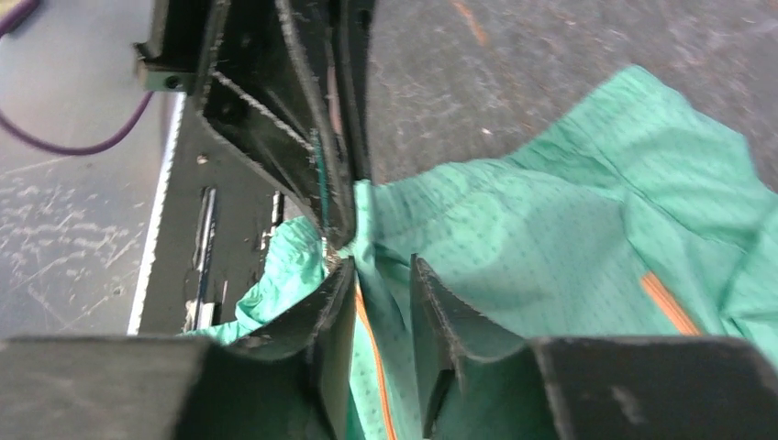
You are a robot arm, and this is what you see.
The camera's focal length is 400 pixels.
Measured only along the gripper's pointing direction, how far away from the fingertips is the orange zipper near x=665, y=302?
12 millimeters
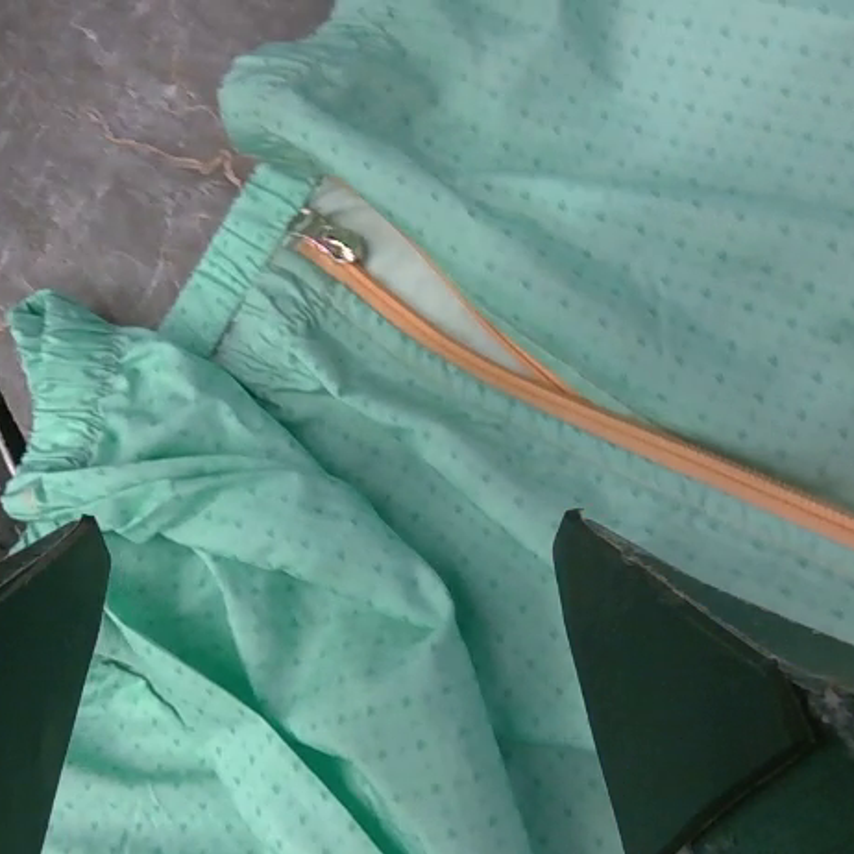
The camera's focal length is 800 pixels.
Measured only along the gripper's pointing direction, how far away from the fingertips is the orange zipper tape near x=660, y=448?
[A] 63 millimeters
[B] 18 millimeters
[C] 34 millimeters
[C]
